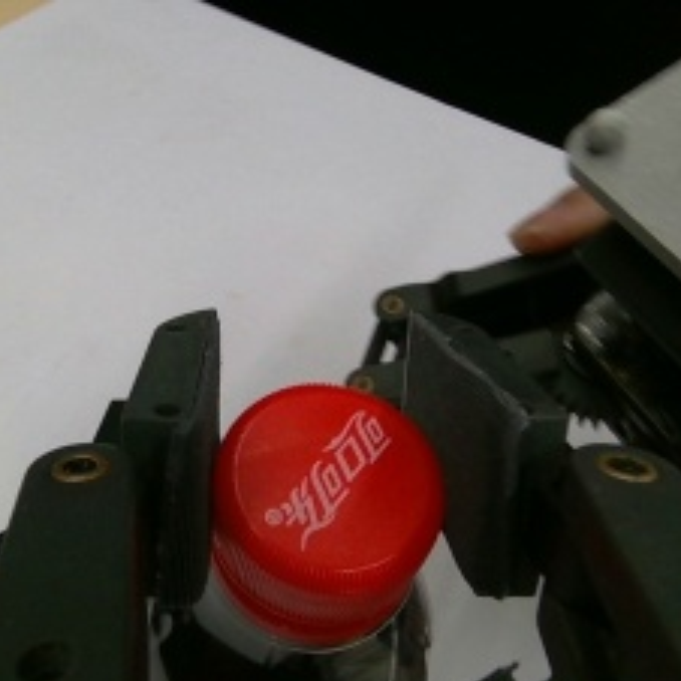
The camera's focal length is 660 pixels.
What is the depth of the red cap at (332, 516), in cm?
9.1
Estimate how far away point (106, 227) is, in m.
0.36
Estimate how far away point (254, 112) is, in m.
0.43
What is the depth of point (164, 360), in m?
0.10
